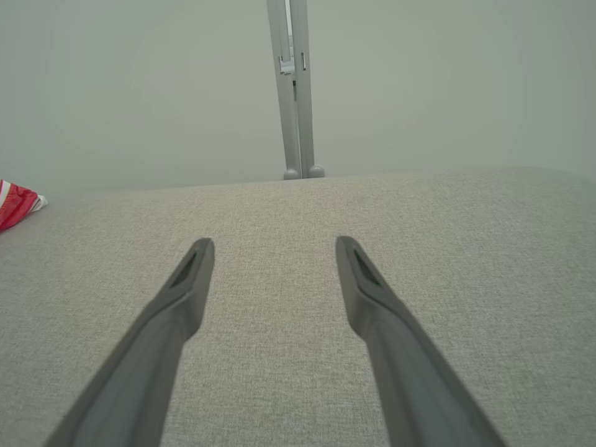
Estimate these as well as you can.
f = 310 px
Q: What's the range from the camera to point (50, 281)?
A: 0.292 meters
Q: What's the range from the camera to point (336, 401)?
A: 0.199 meters
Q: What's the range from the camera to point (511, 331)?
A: 0.231 meters
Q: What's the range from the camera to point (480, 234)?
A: 0.319 meters
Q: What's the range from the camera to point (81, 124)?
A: 0.684 meters
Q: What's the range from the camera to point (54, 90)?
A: 0.640 meters
